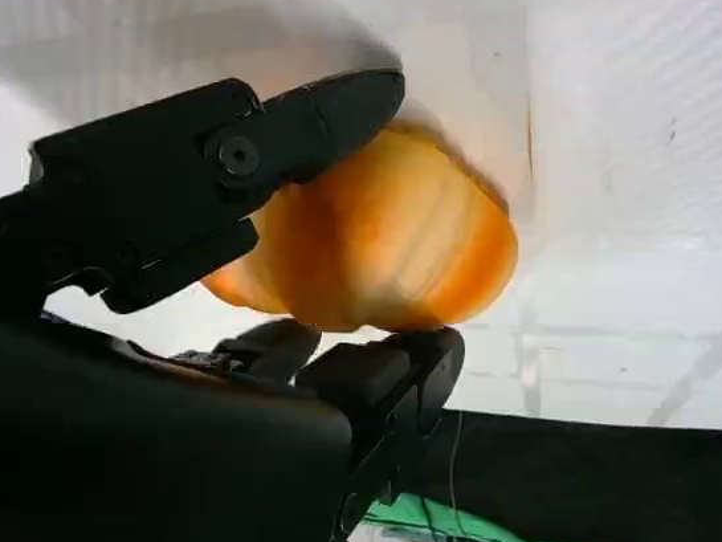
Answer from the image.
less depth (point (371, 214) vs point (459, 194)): Point (371, 214).
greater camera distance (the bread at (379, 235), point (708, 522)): Point (708, 522).
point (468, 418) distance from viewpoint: 726 millimetres.
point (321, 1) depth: 120 millimetres.
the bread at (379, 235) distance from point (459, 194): 32 millimetres.
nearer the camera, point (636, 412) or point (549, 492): Point (636, 412).
